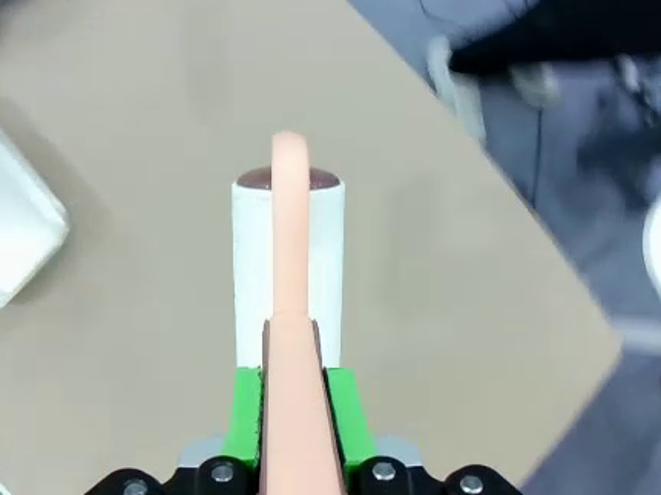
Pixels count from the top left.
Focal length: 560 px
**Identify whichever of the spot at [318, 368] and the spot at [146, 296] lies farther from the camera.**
spot at [146, 296]

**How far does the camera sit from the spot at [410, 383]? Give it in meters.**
0.540

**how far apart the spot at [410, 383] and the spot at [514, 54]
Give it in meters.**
0.970

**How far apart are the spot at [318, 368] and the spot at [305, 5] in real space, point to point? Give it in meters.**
0.497

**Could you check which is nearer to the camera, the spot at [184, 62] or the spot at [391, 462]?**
spot at [391, 462]

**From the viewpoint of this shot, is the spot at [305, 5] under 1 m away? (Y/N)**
Y

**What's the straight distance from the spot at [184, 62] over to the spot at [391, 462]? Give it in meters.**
0.489

